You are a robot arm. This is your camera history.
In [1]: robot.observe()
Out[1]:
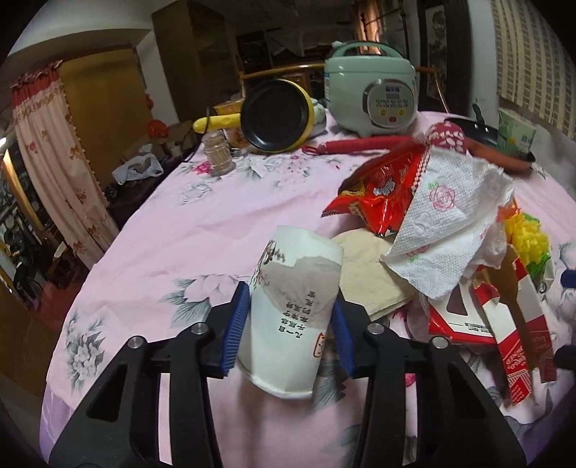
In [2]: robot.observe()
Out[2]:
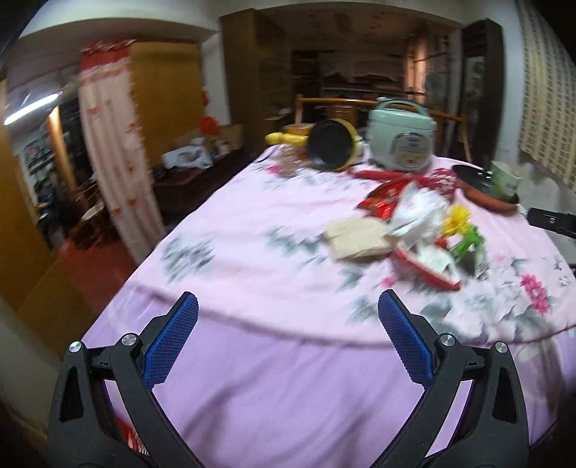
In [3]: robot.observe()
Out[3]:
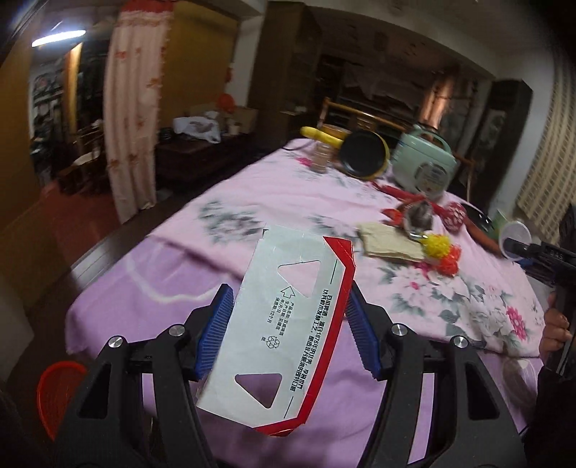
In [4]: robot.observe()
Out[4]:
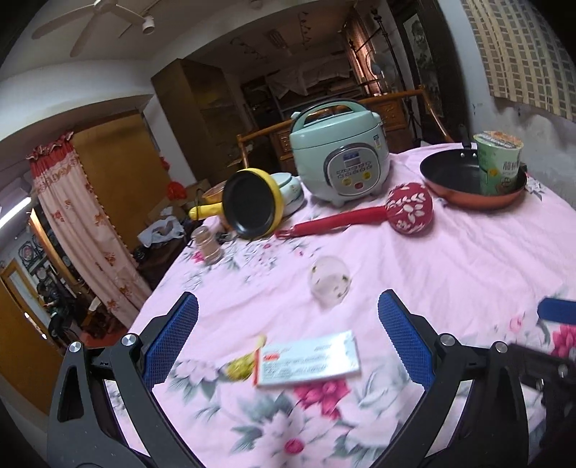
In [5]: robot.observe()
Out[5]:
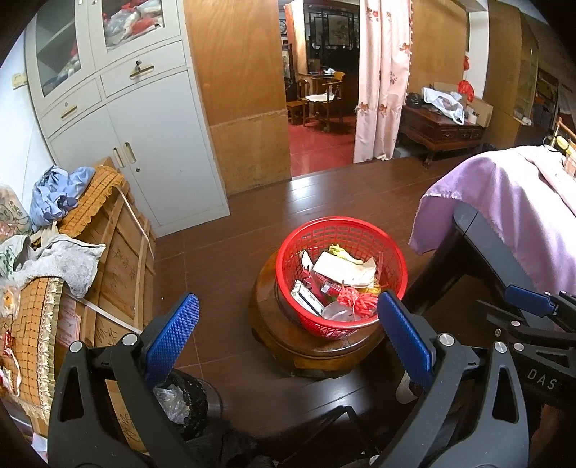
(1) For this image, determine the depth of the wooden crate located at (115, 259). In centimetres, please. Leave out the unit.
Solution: 64.5
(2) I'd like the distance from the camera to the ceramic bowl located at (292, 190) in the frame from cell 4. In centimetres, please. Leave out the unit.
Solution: 50.3
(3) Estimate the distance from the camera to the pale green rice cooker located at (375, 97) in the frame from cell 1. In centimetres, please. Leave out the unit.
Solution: 33.9
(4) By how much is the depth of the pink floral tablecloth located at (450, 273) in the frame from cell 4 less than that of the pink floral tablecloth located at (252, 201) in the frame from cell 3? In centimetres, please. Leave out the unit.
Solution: 13.8
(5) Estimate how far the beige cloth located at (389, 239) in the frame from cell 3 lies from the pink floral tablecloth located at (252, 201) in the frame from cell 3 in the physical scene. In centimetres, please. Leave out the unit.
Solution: 23.7
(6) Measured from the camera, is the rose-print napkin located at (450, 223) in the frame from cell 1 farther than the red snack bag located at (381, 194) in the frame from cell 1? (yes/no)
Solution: No.
